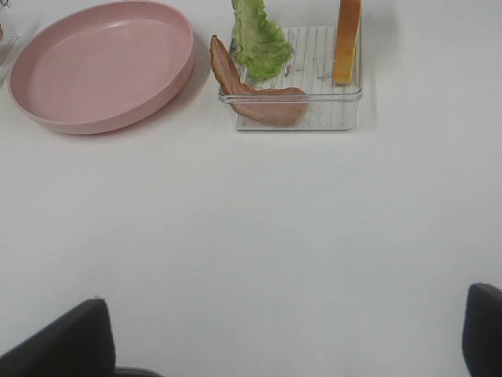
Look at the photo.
To point right at the lettuce located at (257, 41), I need to shift 15 mm to the left and 59 mm up.
